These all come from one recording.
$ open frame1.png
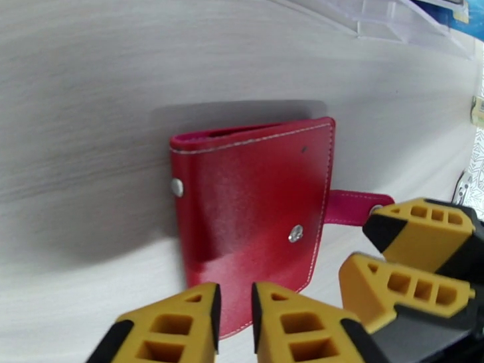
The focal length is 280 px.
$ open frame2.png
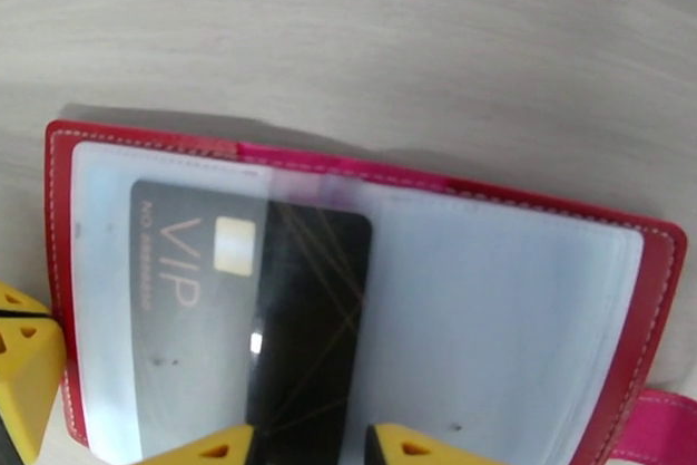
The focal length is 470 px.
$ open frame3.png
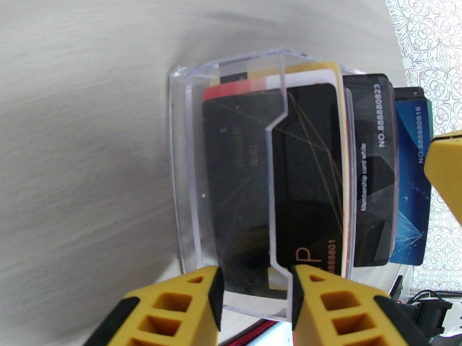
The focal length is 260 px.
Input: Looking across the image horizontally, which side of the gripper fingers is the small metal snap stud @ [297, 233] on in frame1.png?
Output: right
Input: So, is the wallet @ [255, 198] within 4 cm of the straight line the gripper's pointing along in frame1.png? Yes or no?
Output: yes
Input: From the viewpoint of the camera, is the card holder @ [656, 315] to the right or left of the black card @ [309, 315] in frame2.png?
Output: right
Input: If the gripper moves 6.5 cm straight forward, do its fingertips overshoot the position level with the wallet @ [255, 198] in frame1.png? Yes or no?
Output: yes
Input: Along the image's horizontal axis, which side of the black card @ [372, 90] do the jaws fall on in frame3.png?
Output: left
